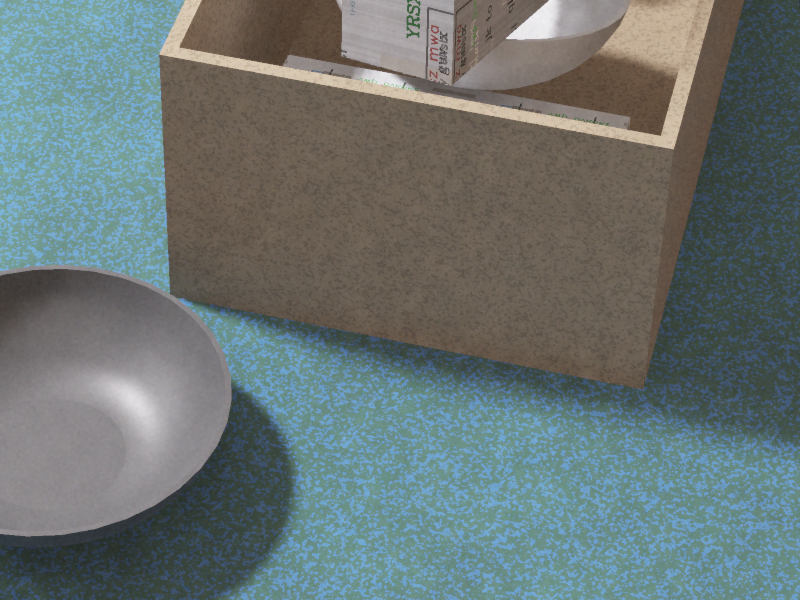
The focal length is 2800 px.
1. The spot at 491,506 is how far from the camera?
A. 2.00 m B. 1.41 m
B
2. Camera distance of the spot at 458,517?
A. 1.41 m B. 2.09 m C. 3.09 m D. 4.58 m
A
3. From the camera, how far is the spot at 307,545?
A. 2.18 m B. 1.39 m
B
4. Estimate depth: the spot at 91,258.
A. 0.83 m B. 1.53 m C. 5.19 m D. 2.82 m
B
5. Estimate depth: the spot at 158,66.
A. 1.65 m B. 0.88 m
A
